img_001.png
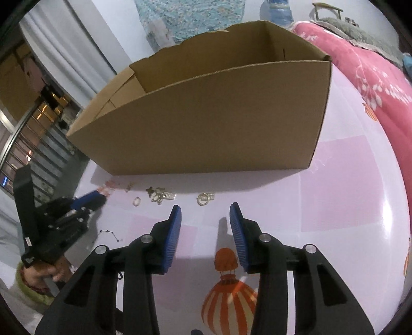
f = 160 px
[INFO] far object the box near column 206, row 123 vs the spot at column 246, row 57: spot at column 246, row 57
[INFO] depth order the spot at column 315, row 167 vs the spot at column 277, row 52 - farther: spot at column 277, row 52
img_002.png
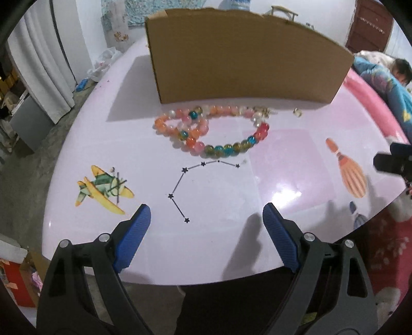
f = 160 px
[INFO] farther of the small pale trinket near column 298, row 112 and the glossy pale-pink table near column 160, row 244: small pale trinket
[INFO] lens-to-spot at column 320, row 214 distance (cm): 12.2
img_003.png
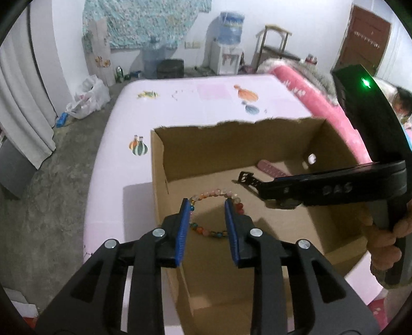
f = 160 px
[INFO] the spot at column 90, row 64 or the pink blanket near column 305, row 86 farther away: spot at column 90, row 64
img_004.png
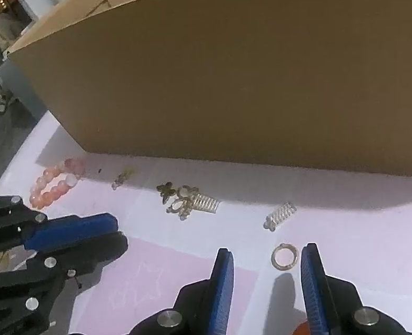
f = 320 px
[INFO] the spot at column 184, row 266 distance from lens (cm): 16.7
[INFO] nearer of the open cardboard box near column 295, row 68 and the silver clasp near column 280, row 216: open cardboard box
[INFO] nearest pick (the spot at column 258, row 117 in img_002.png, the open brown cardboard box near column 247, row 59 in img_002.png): open brown cardboard box near column 247, row 59 in img_002.png
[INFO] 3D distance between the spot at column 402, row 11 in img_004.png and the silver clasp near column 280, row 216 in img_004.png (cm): 11.5
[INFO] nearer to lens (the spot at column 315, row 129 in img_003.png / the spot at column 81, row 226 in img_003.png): spot at column 315, row 129 in img_003.png
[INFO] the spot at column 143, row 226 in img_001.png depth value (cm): 17.4
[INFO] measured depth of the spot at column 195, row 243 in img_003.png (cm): 21.0
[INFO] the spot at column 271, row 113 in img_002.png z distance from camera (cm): 18.8
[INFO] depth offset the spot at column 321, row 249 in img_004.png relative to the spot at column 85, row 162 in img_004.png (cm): -12.5
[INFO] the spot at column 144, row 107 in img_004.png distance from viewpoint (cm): 18.1
